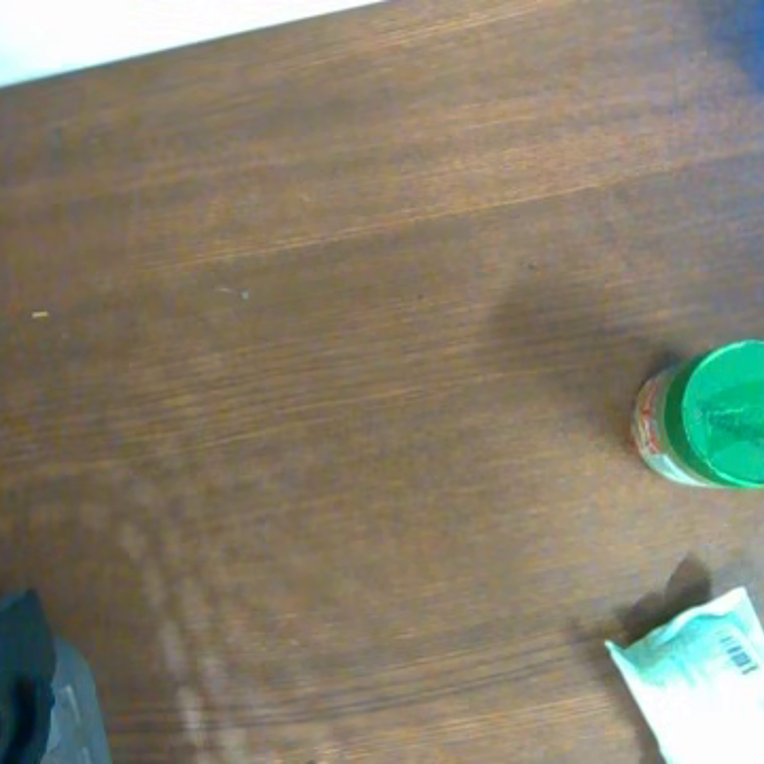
From the end effector's own viewpoint, up or down to point at the barcode? down
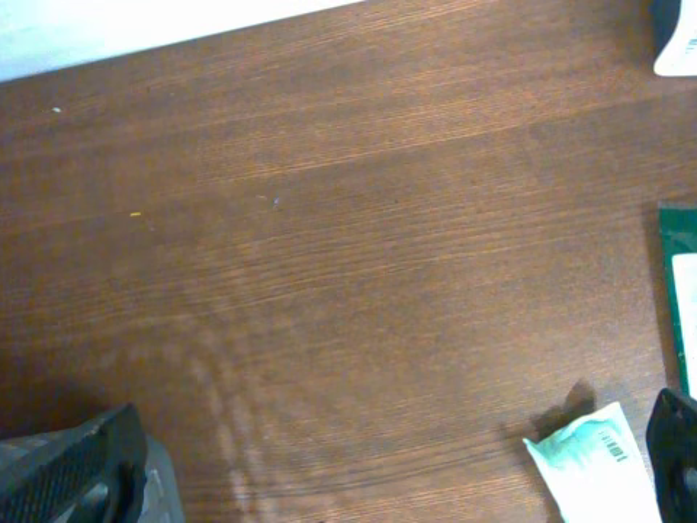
From the end effector's own viewpoint, up or down to point at the barcode? down
